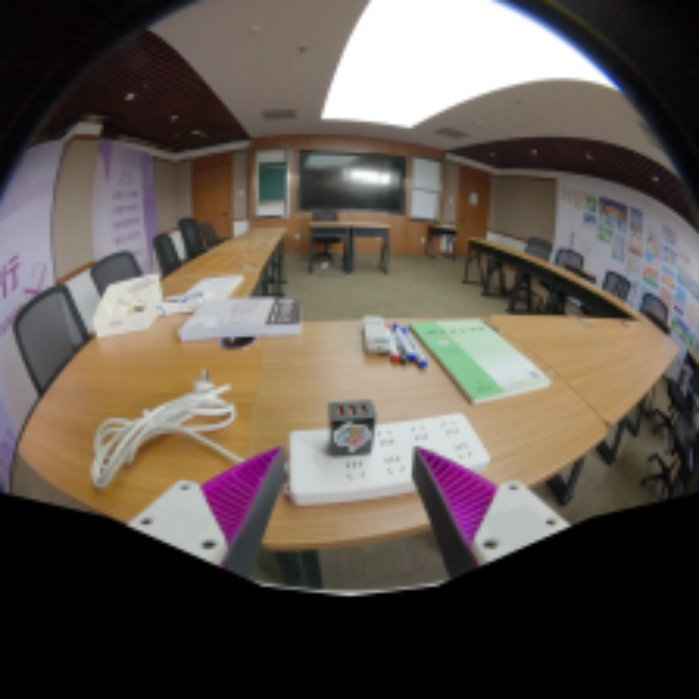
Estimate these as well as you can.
Find a wooden table. Give the pixel, then the depth in metres. 298,369, 0.46 m
Where in the image can you see a small dark charger? 354,422
How far is the white power strip from me, looking through this camera? Maybe 0.27 m.
